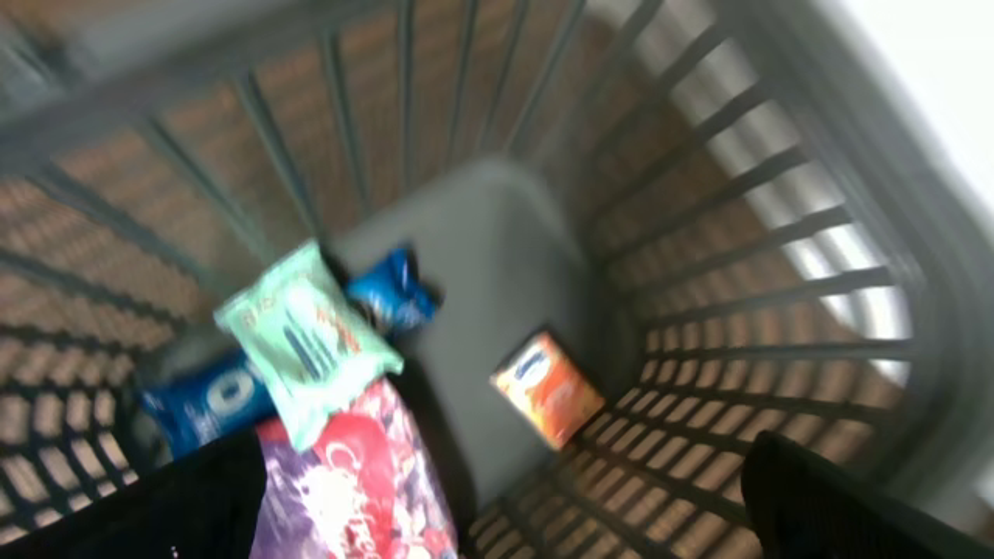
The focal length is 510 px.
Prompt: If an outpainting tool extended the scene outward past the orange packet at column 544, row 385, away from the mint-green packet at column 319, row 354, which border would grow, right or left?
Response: right

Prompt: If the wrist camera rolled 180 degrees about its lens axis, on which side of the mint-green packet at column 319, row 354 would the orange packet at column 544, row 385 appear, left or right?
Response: left

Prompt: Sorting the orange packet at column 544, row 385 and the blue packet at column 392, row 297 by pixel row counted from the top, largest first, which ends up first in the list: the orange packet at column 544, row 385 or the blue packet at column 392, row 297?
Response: the orange packet

